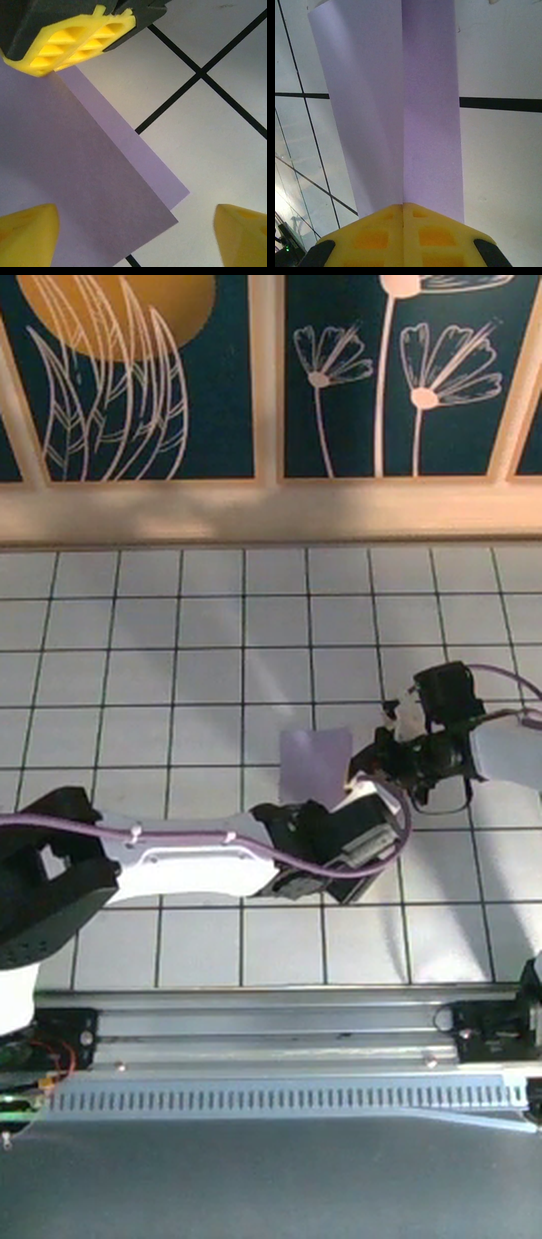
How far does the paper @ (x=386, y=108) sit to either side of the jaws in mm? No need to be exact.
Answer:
For the fingers to line up with the paper @ (x=386, y=108), the hand should shift 8 mm to the left.
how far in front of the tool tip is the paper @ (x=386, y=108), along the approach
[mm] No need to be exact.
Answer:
Counting only the direction the gripper points, the paper @ (x=386, y=108) is ahead of the jaw tips by 37 mm.
